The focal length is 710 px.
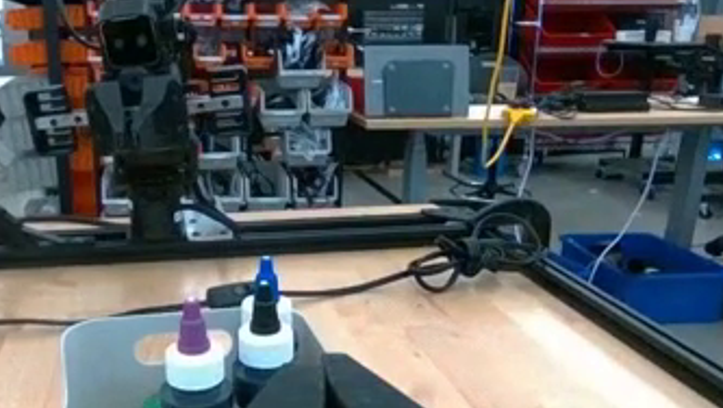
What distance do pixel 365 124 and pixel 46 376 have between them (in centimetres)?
187.0

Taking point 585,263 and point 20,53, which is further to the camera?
point 585,263

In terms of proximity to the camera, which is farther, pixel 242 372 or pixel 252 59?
pixel 252 59

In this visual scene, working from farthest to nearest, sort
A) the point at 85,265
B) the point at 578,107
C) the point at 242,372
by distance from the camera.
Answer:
the point at 578,107
the point at 85,265
the point at 242,372

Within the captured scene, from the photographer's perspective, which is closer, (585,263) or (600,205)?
(585,263)

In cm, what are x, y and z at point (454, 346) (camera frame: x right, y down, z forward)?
(7.1, 11.2, 56.2)

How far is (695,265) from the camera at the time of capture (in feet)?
8.94

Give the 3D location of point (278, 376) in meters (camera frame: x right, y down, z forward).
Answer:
(-0.011, 0.024, 0.095)

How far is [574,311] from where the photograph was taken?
64.4 cm

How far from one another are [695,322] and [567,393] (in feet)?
7.88

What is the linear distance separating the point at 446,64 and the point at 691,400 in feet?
6.38

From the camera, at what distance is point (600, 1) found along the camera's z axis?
13.155 feet

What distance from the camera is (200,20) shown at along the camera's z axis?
84.70 inches

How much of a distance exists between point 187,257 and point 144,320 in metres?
0.35

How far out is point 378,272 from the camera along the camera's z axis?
2.357 ft

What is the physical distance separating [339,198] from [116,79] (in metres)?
1.90

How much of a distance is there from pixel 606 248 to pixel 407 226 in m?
2.12

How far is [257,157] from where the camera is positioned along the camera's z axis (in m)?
2.31

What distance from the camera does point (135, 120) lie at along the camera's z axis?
0.55 meters

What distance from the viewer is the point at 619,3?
405.2 cm

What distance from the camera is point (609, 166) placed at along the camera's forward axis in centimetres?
434.7

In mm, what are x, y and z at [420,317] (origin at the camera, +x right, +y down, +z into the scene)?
(48, 99, 616)

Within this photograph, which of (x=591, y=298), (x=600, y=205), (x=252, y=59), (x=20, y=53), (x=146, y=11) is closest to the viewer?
(x=146, y=11)
